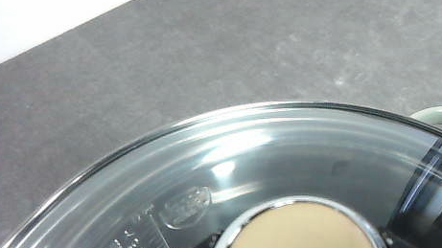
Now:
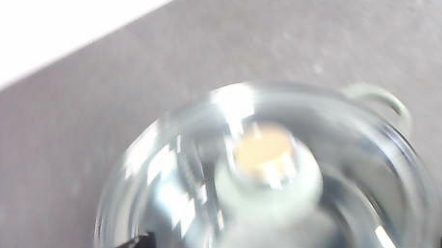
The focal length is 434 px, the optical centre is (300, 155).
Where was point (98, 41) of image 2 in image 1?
[40, 49]
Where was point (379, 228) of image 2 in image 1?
out of view
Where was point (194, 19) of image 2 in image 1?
[171, 19]
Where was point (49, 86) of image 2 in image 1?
out of view
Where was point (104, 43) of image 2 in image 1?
[48, 51]
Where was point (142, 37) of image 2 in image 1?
[100, 43]
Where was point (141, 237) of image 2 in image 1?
on the gripper
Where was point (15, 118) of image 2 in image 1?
out of view
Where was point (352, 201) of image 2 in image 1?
out of view
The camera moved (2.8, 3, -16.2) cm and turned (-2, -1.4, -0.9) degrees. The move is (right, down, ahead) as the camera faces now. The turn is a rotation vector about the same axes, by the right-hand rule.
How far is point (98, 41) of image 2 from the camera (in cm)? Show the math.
Match in image 1: (40, 49)
Lens distortion: small
Corrected for the turn = (40, 49) rotated by (2, 1.4, 0.9) degrees = (54, 30)
Disparity in x = 54 - 98 = -44 px
Pixels from centre = 54 - 300 = -246 px
Depth = (focal length * move right - pixels from centre * move ahead) / disparity = (434 * 2.8 - (-246) * (-16.2)) / (-44) = (1215.2 - 3985.2) / (-44) = -2770 / (-44) = 63.0 cm
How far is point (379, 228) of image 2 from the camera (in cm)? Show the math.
Match in image 1: out of view, so can't triangulate
Depth by eye: about 39.5 cm
